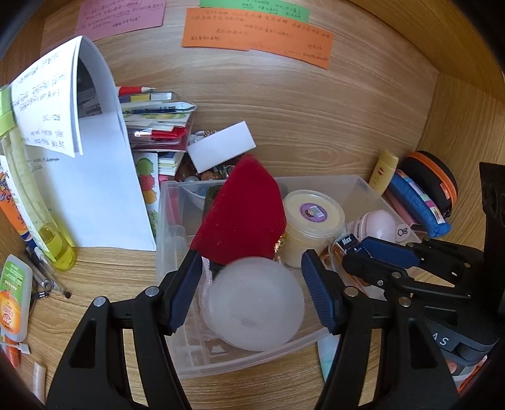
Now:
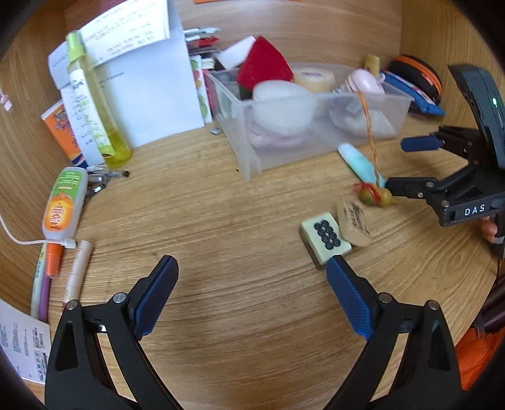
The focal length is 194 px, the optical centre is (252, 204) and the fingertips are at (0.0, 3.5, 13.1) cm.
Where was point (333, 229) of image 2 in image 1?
out of view
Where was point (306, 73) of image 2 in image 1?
[307, 211]
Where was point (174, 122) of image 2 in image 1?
[121, 236]
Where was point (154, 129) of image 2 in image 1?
[98, 236]
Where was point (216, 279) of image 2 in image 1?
out of view
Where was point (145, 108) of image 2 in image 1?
[87, 212]
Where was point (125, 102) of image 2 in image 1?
[64, 197]
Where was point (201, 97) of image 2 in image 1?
[154, 213]
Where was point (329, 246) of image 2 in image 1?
out of view
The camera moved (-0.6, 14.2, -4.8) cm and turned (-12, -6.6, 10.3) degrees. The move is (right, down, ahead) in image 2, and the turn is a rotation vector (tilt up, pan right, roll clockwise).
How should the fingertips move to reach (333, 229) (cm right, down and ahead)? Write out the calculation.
In image 1: out of view, so can't triangulate
Depth ~ 12.6 cm
Right of the camera ~ 5.7 cm
Down from the camera ~ 1.8 cm
From the fingertips = (right, down, depth) - fingertips = (5.7, 1.8, 12.6) - (0.0, 3.5, 13.1) = (5.7, -1.7, -0.5) cm
Between the fingers? no
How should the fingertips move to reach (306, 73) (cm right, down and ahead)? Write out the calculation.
In image 1: (307, 211)
Lens distortion: too large to triangulate
Depth ~ 22.3 cm
Right of the camera ~ 7.7 cm
Down from the camera ~ -18.5 cm
From the fingertips = (right, down, depth) - fingertips = (7.7, -18.5, 22.3) - (0.0, 3.5, 13.1) = (7.7, -22.0, 9.2) cm
Between the fingers? no
